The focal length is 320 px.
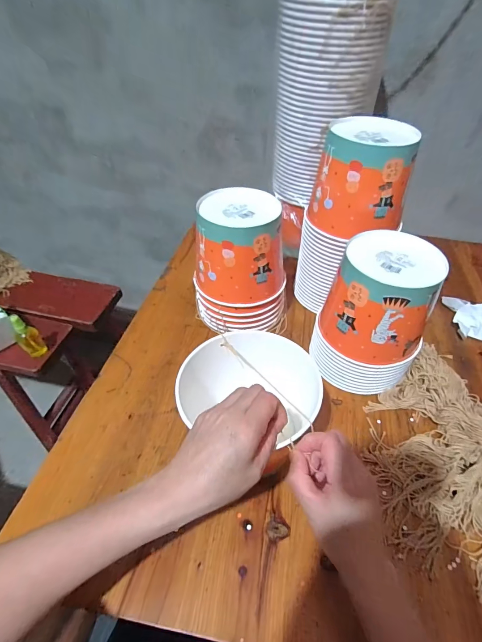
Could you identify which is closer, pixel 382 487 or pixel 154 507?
pixel 154 507

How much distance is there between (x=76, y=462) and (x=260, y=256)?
39.0 centimetres

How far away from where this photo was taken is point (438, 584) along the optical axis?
0.33m

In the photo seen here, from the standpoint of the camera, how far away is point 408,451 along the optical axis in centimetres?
42.4

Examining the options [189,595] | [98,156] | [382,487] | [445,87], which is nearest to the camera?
[189,595]

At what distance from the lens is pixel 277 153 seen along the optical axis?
0.65 m

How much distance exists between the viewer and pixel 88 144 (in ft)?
2.98

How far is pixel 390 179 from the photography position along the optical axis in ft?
1.49

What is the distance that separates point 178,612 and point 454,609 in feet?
0.97

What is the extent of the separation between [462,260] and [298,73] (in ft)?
1.81

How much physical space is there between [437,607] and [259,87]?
36.48 inches

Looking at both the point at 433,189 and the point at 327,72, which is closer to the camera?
the point at 327,72

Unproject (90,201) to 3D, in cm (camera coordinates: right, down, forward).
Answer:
(-43.9, -34.7, 102.0)

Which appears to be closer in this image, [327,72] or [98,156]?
[327,72]

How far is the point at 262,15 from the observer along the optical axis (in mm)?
651

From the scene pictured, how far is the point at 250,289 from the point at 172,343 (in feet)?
0.58

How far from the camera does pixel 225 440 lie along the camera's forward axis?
27.1cm

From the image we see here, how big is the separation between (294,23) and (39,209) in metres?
0.94

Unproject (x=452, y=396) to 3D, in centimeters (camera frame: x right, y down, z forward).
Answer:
(32.6, 11.7, 46.7)

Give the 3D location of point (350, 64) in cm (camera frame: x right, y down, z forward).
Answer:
(16.7, -38.2, 50.0)

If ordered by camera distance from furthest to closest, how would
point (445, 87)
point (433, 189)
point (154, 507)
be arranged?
1. point (433, 189)
2. point (445, 87)
3. point (154, 507)

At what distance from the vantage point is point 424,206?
30.85 inches

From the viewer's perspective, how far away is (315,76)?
524 millimetres
